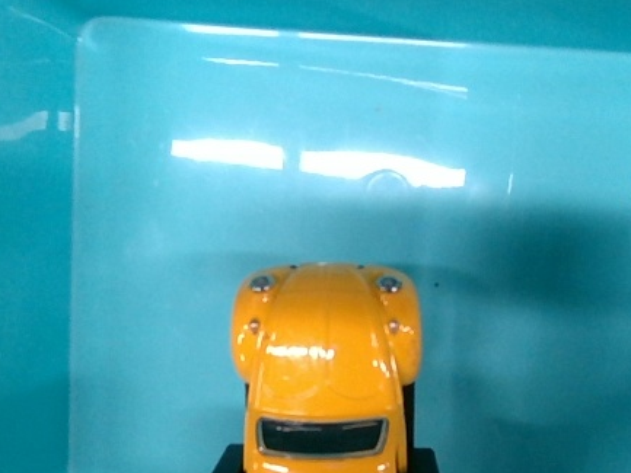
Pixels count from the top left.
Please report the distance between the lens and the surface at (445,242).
~18.7 centimeters
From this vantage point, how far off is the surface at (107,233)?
~20.8 centimeters
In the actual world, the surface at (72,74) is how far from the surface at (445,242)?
~13.8 centimeters
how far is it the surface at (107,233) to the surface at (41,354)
~4.7 centimeters
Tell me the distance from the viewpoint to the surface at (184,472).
~20.8 centimeters
